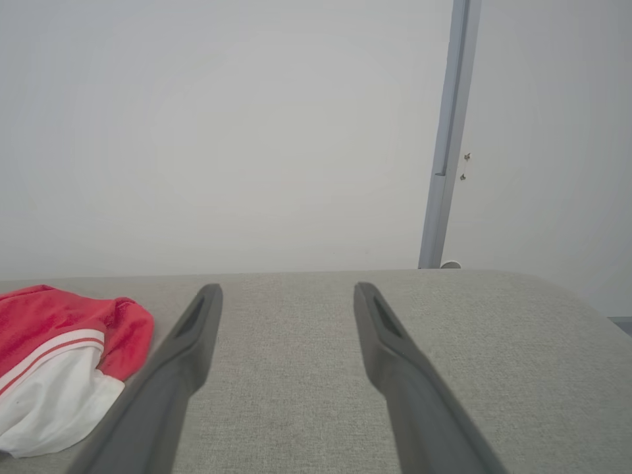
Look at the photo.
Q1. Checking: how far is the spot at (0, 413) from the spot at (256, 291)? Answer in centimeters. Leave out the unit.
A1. 26.9

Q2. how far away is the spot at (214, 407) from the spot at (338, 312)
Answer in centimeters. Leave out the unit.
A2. 17.1

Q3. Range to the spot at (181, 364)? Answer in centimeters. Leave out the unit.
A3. 7.5

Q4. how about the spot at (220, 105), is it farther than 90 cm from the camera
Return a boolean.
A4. false

